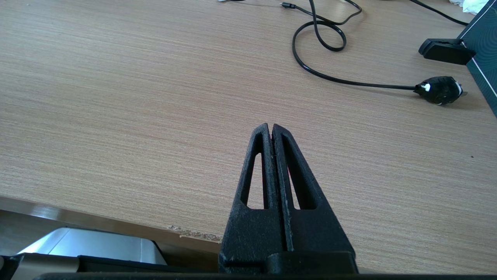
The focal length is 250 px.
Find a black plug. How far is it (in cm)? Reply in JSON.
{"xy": [439, 88], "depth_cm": 28.5}
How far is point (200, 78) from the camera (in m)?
0.287
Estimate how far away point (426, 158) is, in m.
0.246
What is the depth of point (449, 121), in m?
0.281
